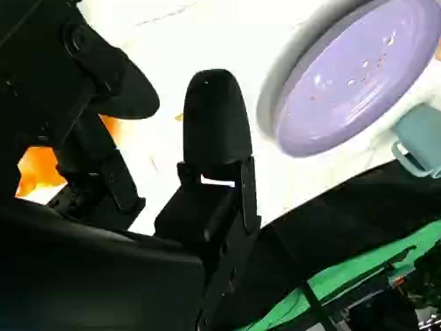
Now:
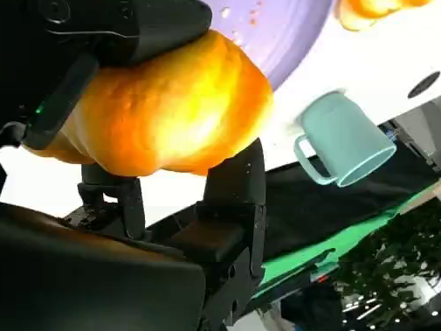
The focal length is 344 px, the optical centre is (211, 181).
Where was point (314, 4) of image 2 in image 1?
[421, 50]
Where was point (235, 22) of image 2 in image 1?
[368, 68]
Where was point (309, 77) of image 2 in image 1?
[405, 95]
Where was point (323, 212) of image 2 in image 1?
[404, 211]
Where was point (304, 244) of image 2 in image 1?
[389, 239]
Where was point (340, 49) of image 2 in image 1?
[429, 73]
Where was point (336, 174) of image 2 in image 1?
[431, 167]
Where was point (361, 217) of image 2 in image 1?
[440, 213]
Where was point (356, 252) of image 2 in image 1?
[426, 263]
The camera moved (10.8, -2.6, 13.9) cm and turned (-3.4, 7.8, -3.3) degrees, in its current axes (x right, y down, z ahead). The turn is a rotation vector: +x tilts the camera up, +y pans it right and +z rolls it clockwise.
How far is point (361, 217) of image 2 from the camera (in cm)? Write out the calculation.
Match in image 1: (440, 213)
Lens distortion: small
Without the rotation = (440, 213) rotated by (3.4, -7.8, 3.3) degrees = (375, 202)
Shift in y = 202 − 217 = -15 px
Pixels from centre = 202 − 181 = 21 px
Depth = (focal length × move down − pixels from centre × move ahead) ÷ shift = (344 × (-2.6) − 21 × 13.9) ÷ (-15) = (-894.4 − 291.9) ÷ (-15) = -1186.3 ÷ (-15) = 79.1 cm
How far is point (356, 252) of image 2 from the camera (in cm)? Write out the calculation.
Match in image 1: (426, 263)
Lens distortion: small
Without the rotation = (426, 263) rotated by (3.4, -7.8, 3.3) degrees = (360, 247)
Shift in y = 247 − 252 = -5 px, too small to triangulate
Depth by eye ≈ 339.4 cm
